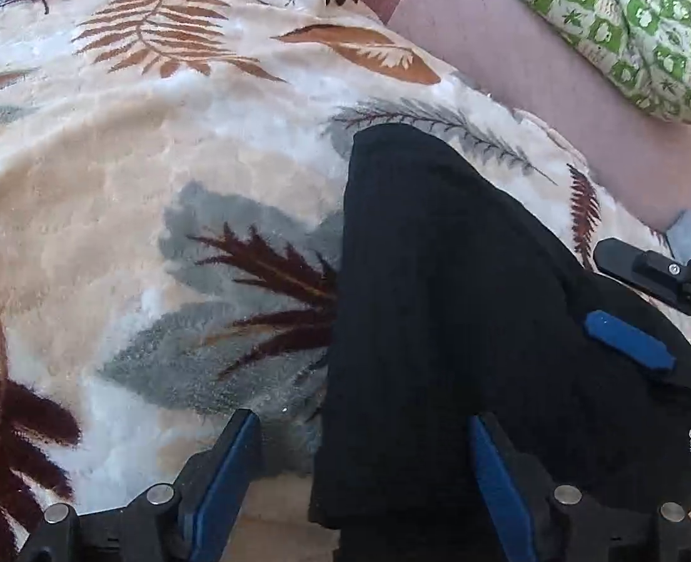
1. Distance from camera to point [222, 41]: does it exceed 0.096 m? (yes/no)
Yes.
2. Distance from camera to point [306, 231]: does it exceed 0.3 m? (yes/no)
No.
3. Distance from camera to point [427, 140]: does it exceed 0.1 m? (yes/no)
Yes.
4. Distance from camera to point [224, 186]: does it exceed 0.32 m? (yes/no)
No.
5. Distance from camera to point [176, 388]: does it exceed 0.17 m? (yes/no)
No.
